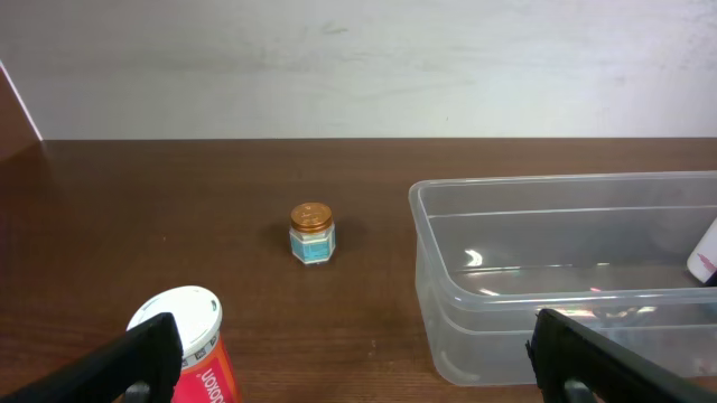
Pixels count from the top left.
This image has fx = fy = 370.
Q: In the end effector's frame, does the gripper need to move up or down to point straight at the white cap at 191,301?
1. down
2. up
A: 1. down
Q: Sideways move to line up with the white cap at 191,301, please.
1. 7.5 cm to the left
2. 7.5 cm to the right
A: 1. 7.5 cm to the left
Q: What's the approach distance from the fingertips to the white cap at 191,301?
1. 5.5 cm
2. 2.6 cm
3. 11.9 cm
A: 1. 5.5 cm
